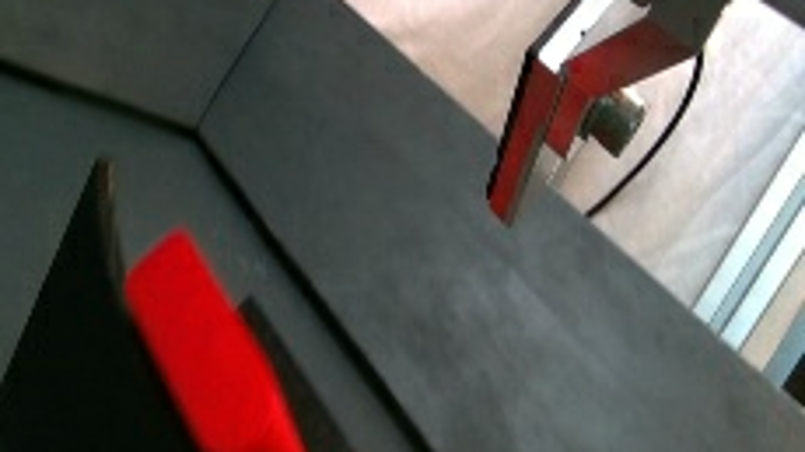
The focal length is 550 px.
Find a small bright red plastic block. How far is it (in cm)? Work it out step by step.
Location: (222, 383)
Endpoints: (187, 426), (273, 380)
Apparent span = sqrt((273 - 187)^2 + (426 - 380)^2) = 98 px
True span ≈ 2.2 cm
Distance = focal length * true span / apparent span = 550 * 2.2 / 98 = 12.3 cm
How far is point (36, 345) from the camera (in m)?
0.17
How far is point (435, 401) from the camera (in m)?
0.34
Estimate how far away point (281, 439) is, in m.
0.13
